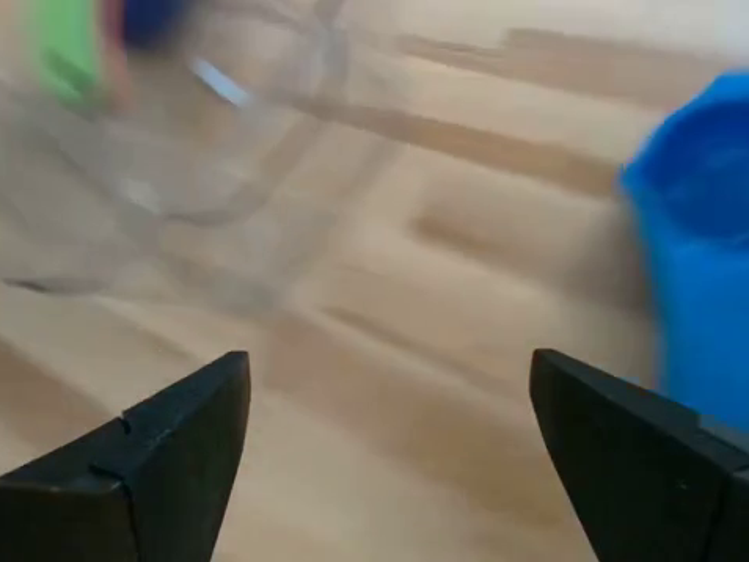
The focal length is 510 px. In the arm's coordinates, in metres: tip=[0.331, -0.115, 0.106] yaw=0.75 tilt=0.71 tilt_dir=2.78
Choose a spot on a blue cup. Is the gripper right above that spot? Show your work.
Blue cup: pixel (730, 178)
Where the gripper would land: (474, 397)
Error right in the image ≈ 0.098 m
Error up in the image ≈ 0.073 m
Image right, in the arm's axes = (cos(yaw), sin(yaw)) = (cos(0.75), sin(0.75)) = (0.732, 0.682)
Image up, in the arm's axes = (-sin(yaw), cos(yaw)) = (-0.682, 0.732)
Move = error right * image right + error up * image up = 0.098 * (0.732, 0.682) + 0.073 * (-0.682, 0.732) = (0.022, 0.120) m
Target = tip + move = (0.331, -0.115) + (0.022, 0.120) = (0.353, 0.005) m
Length of the move = sqrt(0.022^2 + 0.120^2) = 0.122 m
Lined up (within 0.02 m)? 0.122 >= 0.02, so no
